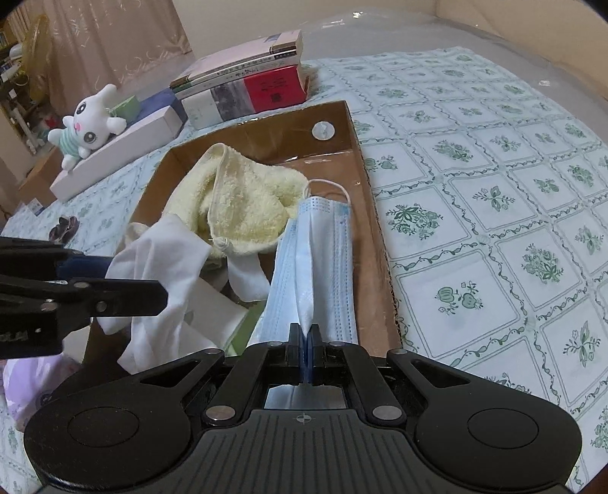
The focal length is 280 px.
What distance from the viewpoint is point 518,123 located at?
312mm

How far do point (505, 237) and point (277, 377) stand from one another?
24.2 centimetres

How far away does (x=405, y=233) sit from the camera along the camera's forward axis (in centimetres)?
24.0

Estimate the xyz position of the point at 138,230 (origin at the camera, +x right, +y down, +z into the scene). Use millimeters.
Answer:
(-143, -28, 218)

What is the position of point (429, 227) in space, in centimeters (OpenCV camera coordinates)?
(11.4, -3.2, 23.9)

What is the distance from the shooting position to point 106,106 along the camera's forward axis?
1.363 feet

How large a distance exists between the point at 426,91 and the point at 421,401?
50.2 centimetres

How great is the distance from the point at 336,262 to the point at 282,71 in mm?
381

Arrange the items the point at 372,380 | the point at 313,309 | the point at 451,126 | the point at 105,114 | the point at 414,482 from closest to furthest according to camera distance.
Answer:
the point at 414,482
the point at 372,380
the point at 313,309
the point at 451,126
the point at 105,114

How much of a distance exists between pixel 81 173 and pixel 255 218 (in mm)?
520

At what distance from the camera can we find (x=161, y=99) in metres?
0.51

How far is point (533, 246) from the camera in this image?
0.674 ft

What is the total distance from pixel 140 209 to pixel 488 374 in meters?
0.33

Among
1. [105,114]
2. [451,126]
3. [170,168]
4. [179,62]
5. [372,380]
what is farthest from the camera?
[179,62]

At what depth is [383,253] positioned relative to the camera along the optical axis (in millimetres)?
156

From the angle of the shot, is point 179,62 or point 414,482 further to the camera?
point 179,62

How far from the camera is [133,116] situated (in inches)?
19.05

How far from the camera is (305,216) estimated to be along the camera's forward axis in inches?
6.78

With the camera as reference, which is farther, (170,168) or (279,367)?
(170,168)

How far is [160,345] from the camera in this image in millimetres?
149

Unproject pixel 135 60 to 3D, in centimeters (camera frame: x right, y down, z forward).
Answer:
(-118.2, -142.9, 136.3)

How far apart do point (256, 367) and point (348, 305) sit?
0.09 meters

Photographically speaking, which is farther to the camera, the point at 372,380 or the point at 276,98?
the point at 276,98
